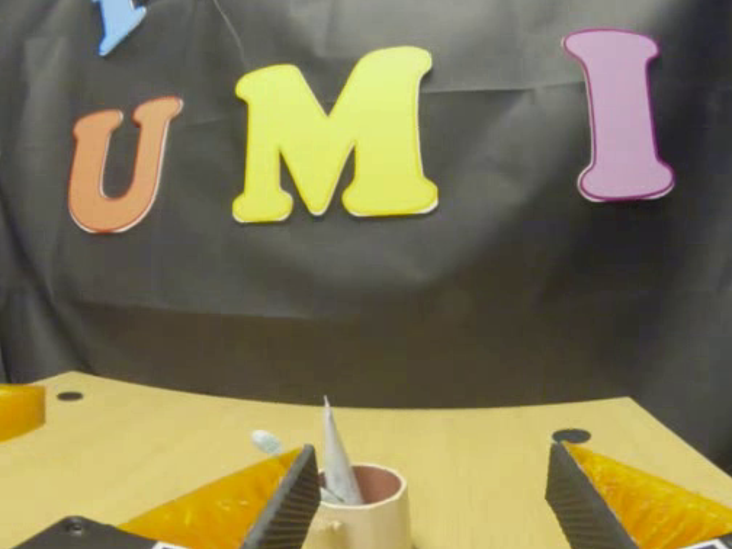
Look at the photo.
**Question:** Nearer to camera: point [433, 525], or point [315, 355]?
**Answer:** point [433, 525]

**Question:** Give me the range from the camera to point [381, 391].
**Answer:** 72.3 cm

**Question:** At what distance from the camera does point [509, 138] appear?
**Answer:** 63.3 cm

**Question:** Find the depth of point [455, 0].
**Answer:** 67.3 cm

